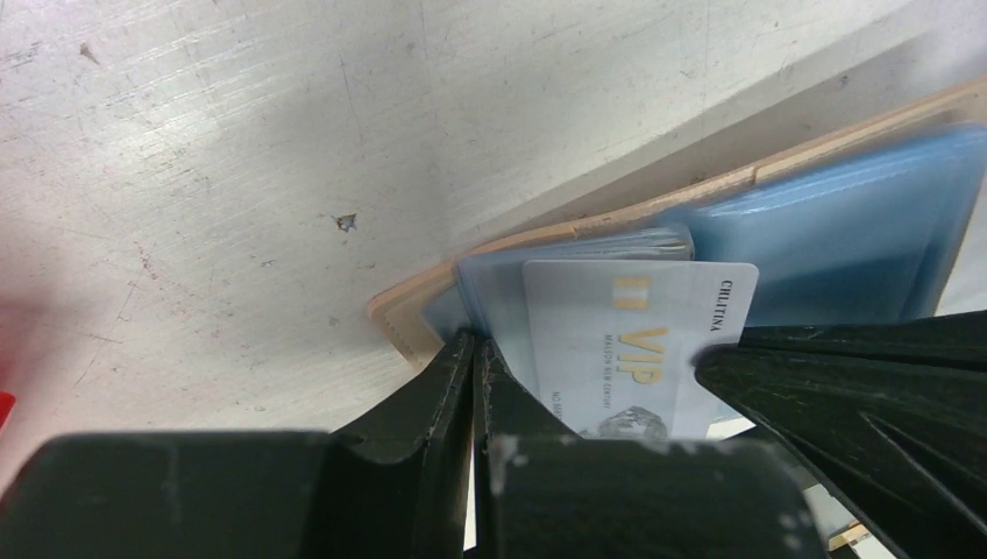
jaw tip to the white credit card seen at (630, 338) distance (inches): 1.8
